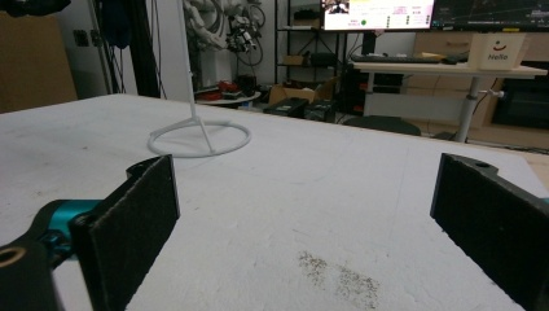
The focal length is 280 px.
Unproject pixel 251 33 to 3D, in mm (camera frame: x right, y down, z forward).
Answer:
(-227, -1238, 2852)

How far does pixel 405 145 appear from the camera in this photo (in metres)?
0.366

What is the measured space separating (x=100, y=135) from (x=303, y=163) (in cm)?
29.6

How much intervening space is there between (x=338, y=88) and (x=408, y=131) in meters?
1.639

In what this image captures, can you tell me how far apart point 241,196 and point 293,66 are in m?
2.820

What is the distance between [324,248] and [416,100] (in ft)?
5.888

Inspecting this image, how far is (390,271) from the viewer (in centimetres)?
17.3

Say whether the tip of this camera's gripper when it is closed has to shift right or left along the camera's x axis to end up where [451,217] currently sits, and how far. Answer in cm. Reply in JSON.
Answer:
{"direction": "right", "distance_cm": 4.1}

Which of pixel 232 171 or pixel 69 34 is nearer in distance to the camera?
pixel 232 171

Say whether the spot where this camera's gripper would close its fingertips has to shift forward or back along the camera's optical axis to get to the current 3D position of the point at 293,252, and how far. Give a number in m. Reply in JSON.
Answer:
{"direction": "forward", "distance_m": 0.076}

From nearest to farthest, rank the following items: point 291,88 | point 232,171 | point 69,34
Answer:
1. point 232,171
2. point 69,34
3. point 291,88

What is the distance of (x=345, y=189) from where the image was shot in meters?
0.264

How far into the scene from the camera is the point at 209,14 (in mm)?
2537

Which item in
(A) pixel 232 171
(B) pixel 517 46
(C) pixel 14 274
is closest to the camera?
(C) pixel 14 274

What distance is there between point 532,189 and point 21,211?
0.454m

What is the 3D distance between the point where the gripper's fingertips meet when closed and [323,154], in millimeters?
233

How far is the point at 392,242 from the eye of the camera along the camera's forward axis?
0.646 feet

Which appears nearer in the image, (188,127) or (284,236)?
(284,236)

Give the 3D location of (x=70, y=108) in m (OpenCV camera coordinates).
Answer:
(-0.398, -0.091, 0.545)

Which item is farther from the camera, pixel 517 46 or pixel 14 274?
pixel 517 46

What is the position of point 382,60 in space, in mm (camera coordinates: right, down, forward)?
(558, -487, 1443)

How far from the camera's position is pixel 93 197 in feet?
0.817

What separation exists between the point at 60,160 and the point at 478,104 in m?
2.462

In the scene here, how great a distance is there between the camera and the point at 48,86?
135.3 cm

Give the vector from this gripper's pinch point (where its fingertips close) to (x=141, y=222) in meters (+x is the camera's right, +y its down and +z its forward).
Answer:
(-0.041, 0.010, -0.044)

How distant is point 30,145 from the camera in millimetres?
364

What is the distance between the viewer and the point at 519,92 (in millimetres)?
1979
